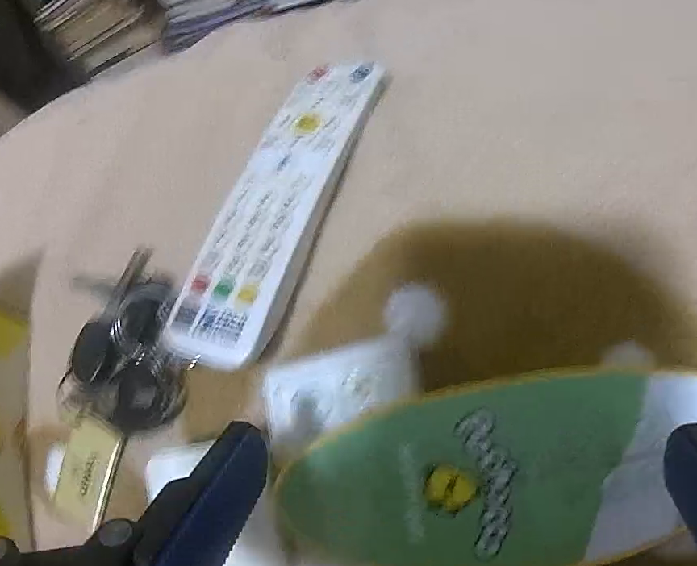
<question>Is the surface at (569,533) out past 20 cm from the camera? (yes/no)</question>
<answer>no</answer>
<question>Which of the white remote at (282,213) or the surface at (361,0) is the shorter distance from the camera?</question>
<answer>the white remote at (282,213)</answer>
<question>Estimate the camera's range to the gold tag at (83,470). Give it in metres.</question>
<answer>approx. 0.183 m</answer>
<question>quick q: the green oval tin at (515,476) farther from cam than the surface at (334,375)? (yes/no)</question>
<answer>no</answer>
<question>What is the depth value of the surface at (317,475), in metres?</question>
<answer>approx. 0.126 m</answer>
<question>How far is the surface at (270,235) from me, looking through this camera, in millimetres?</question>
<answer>approx. 176 mm</answer>
